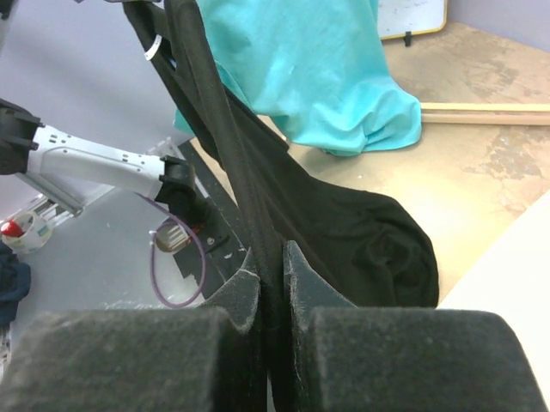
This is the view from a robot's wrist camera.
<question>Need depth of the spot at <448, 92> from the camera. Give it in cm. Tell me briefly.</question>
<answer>Looks like 70.6 cm.</answer>
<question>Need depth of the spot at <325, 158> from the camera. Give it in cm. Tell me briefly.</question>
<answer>Looks like 70.8 cm.</answer>
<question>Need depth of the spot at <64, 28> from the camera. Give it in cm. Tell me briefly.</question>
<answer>Looks like 64.3 cm.</answer>
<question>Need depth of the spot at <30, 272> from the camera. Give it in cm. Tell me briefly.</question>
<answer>Looks like 78.2 cm.</answer>
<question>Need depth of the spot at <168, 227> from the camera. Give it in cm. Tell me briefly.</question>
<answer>Looks like 72.2 cm.</answer>
